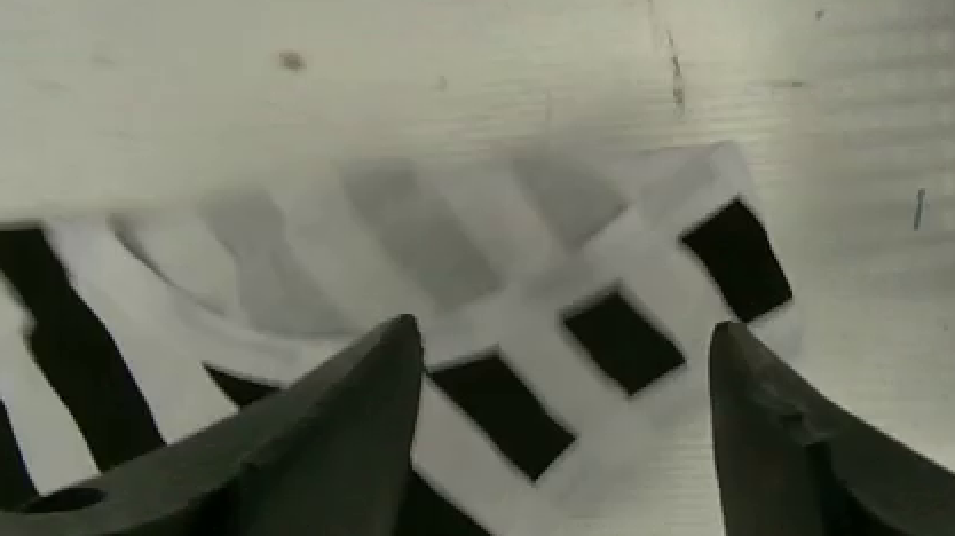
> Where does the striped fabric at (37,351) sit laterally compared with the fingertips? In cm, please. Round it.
left: 17 centimeters
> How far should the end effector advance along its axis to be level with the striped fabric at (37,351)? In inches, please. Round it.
roughly 3 inches
